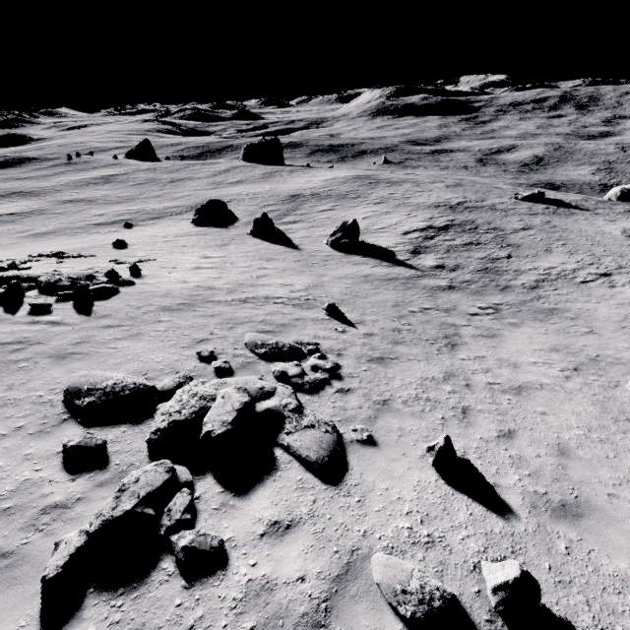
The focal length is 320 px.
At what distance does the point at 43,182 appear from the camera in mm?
73188

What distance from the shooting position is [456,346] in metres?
12.4

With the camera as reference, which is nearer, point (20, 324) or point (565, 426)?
point (565, 426)

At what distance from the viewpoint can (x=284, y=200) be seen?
44.6 m

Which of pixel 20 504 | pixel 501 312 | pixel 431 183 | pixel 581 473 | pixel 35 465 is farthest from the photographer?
pixel 431 183

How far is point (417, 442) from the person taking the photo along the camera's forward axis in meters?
7.24

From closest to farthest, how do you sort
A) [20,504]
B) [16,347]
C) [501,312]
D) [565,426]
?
[20,504], [565,426], [16,347], [501,312]

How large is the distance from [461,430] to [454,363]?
3660 millimetres

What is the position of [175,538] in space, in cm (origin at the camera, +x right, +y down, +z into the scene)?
(-199, 320, 450)

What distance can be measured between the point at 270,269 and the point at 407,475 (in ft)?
51.5

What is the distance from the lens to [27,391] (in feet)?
24.0

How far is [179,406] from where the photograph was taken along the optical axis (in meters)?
6.80

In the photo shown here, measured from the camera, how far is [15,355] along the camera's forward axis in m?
8.61

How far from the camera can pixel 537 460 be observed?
706 cm

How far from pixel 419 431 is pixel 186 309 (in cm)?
993

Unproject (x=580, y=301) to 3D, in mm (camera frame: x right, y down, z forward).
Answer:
(14409, -722, 17109)

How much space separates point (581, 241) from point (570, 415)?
2430cm

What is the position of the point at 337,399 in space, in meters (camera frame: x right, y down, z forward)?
(0.59, 2.26, 8.45)

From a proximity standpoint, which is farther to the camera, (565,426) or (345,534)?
(565,426)

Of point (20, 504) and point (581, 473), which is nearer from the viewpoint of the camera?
point (20, 504)

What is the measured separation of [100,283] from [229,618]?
47.9 feet

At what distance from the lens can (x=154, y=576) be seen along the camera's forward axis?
13.7ft

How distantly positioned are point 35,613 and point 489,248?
1135 inches
